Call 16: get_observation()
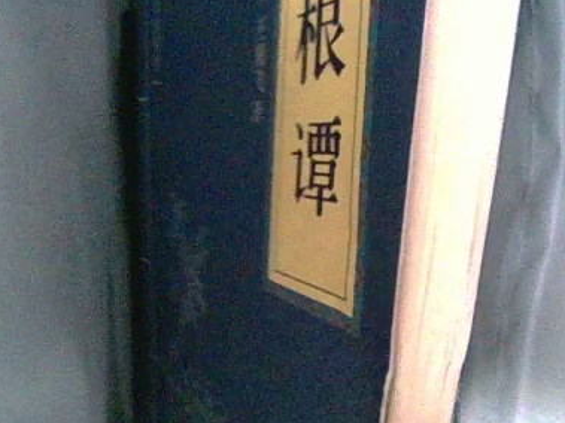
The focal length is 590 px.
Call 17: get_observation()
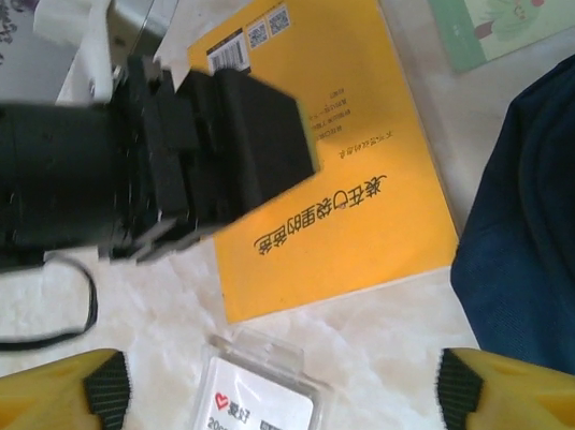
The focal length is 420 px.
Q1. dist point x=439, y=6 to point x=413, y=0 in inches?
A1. About 0.7 inches, straight-line.

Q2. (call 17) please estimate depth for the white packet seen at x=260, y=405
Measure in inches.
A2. Somewhere near 9.8 inches.

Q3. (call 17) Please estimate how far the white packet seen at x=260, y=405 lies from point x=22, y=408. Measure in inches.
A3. My estimate is 7.9 inches.

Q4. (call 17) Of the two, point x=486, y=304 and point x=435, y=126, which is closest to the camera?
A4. The nearer one is point x=486, y=304.

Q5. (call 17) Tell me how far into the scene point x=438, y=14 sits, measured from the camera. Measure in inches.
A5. Depth: 9.3 inches.

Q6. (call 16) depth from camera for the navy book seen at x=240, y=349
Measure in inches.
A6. 5.2 inches from the camera.

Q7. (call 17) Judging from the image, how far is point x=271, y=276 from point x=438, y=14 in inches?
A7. Approximately 7.0 inches.

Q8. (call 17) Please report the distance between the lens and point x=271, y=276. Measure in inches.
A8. 9.7 inches from the camera.

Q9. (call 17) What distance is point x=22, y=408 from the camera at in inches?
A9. 2.7 inches.

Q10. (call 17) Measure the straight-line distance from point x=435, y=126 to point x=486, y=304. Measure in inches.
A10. Around 4.0 inches, point to point.

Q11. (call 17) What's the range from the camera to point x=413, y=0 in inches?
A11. 9.7 inches from the camera.

